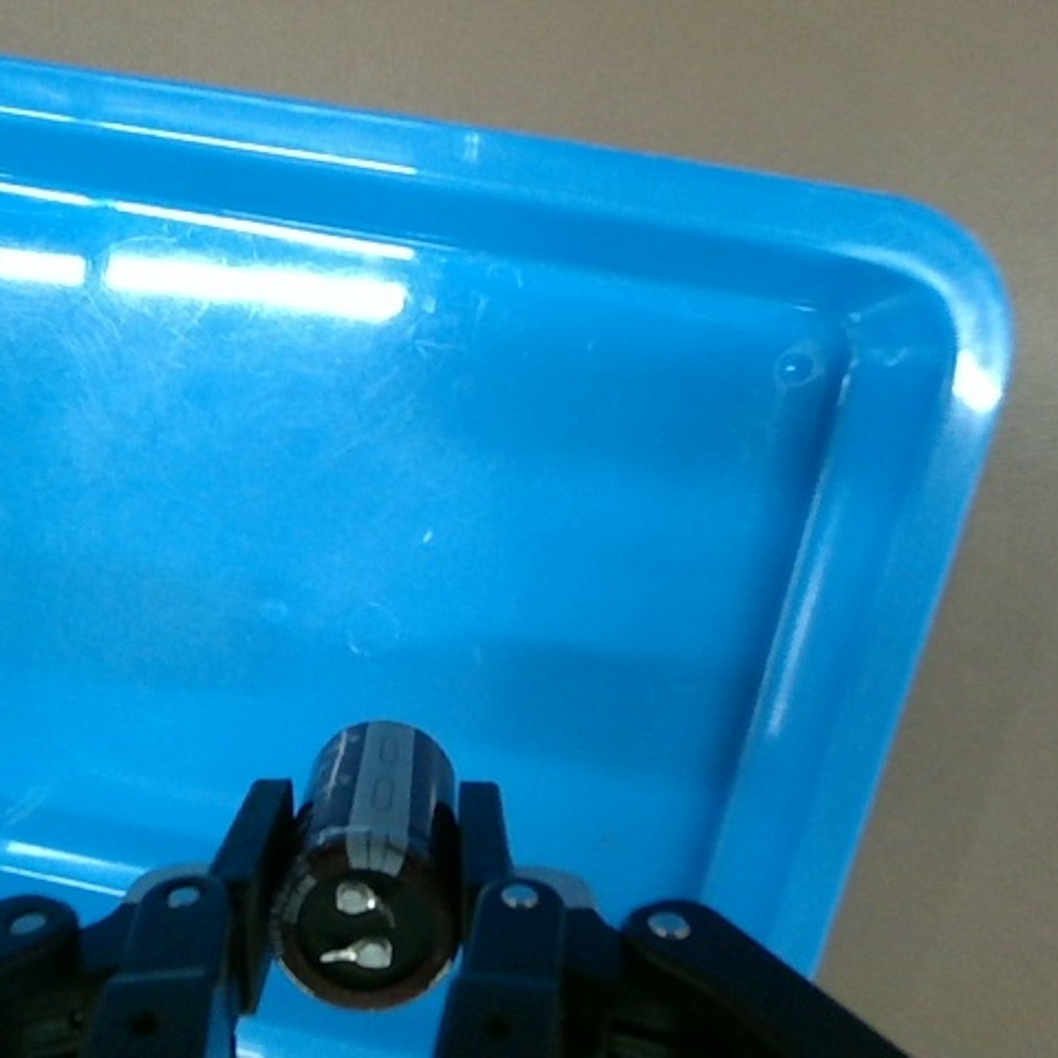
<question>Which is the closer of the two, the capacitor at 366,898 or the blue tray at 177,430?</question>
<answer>capacitor</answer>
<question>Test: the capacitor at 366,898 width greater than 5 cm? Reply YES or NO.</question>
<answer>NO.</answer>
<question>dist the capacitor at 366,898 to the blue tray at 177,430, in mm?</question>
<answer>154</answer>
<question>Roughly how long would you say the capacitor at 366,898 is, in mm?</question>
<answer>49</answer>
